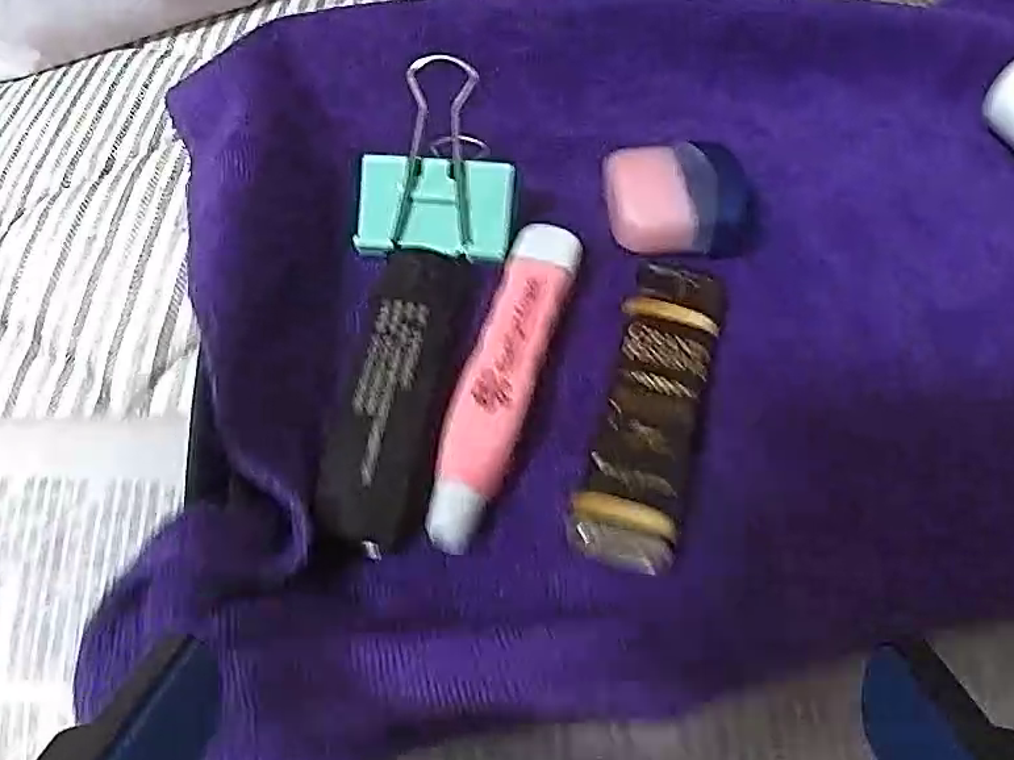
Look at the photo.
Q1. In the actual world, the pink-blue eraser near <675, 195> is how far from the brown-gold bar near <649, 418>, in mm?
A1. The actual distance between the pink-blue eraser near <675, 195> and the brown-gold bar near <649, 418> is close to 67 millimeters.

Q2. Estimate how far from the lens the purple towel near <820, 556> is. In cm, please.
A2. The depth of the purple towel near <820, 556> is 17.0 centimeters.

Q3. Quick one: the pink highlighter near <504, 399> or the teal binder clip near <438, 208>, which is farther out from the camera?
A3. Looking at the teal binder clip near <438, 208> and the pink highlighter near <504, 399>, the one further back is the teal binder clip.

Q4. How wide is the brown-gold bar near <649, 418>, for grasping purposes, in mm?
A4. For the brown-gold bar near <649, 418>, the width is 22 millimeters.

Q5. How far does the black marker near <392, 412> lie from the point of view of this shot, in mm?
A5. The range from the camera to the black marker near <392, 412> is 177 millimeters.

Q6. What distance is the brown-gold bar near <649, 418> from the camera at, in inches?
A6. Relative to the camera, the brown-gold bar near <649, 418> sits at a depth of 7.0 inches.

